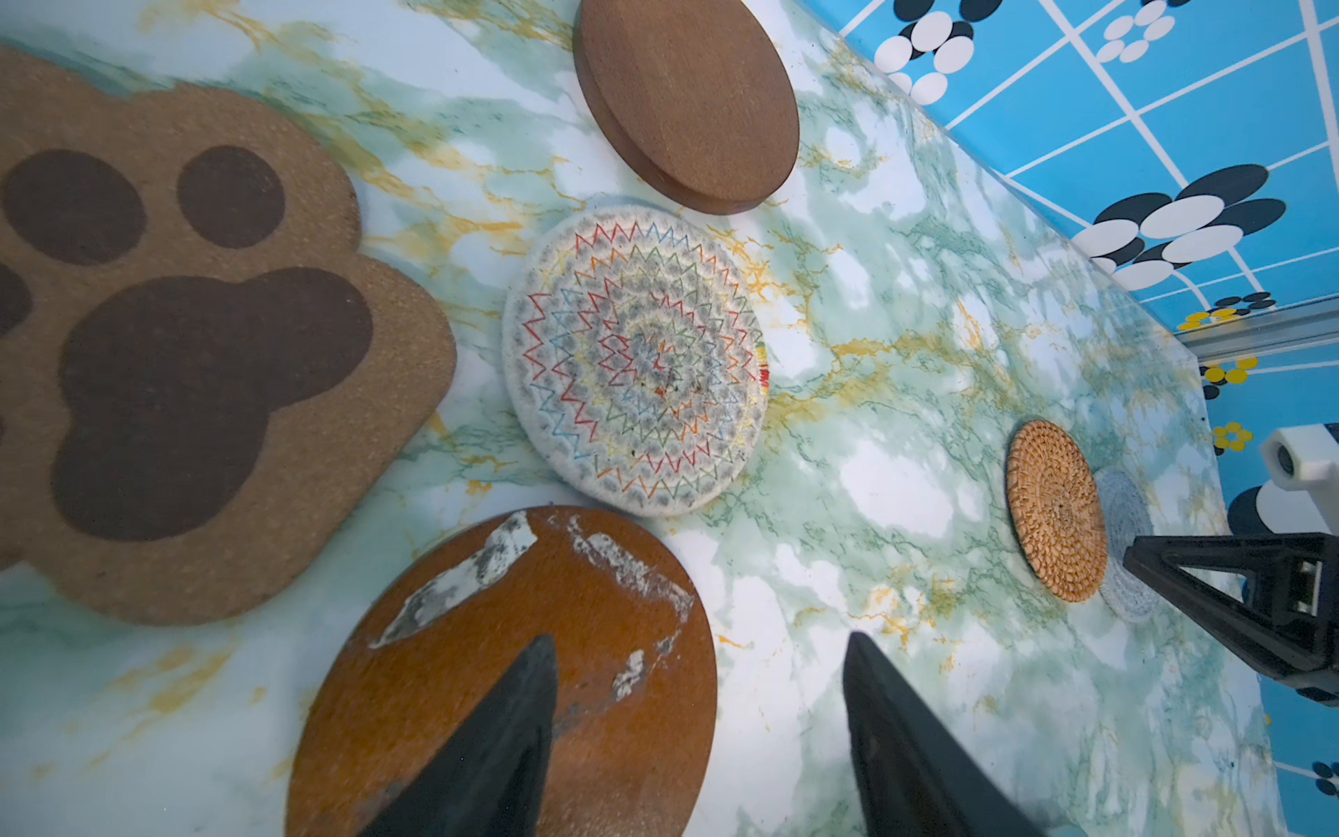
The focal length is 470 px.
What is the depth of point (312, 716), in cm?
10.4
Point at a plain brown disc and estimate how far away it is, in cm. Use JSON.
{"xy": [688, 95], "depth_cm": 19.6}
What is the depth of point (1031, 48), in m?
0.321
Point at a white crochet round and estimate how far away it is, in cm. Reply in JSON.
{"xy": [636, 364], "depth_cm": 16.5}
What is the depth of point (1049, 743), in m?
0.264
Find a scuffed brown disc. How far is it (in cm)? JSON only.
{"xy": [450, 653], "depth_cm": 11.9}
